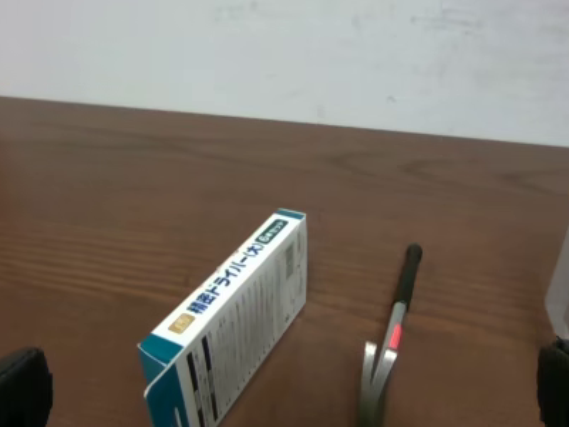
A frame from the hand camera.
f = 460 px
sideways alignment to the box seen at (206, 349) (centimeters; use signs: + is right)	-4.9
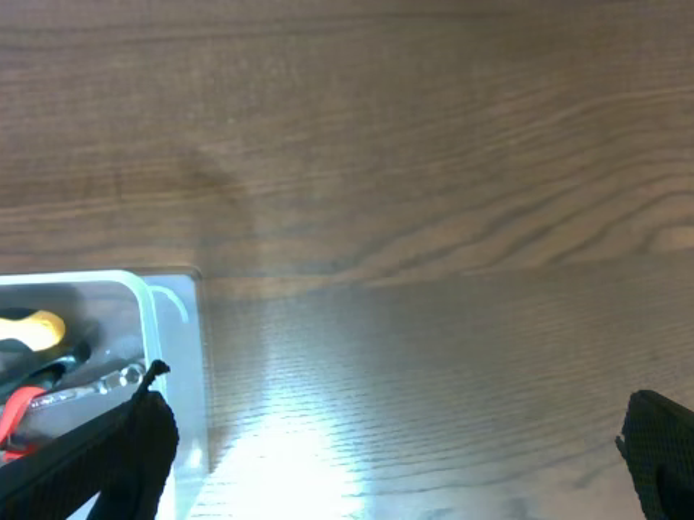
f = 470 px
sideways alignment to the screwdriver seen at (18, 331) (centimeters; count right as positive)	-25.9
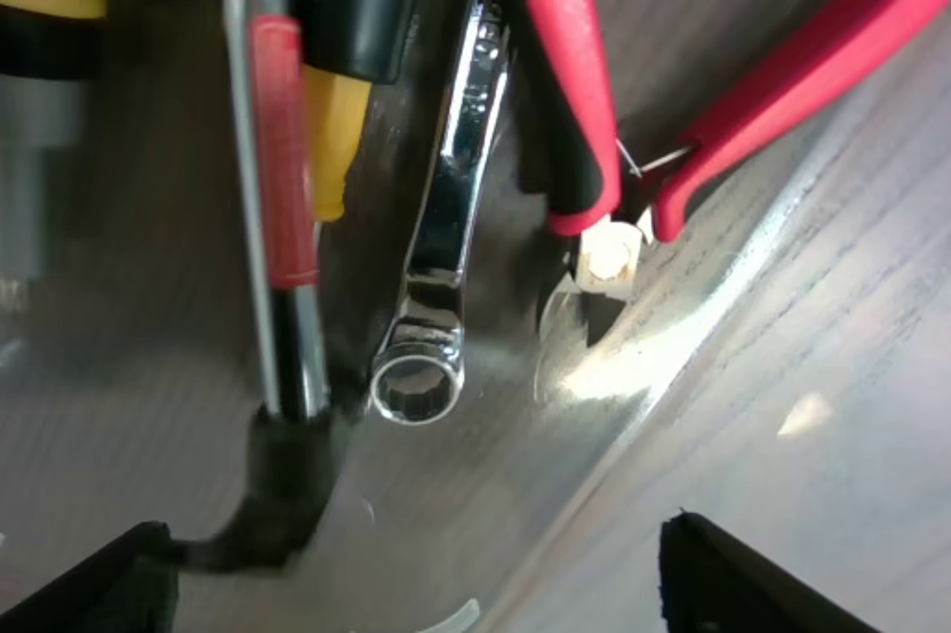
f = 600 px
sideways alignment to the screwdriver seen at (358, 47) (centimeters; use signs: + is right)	-1.1
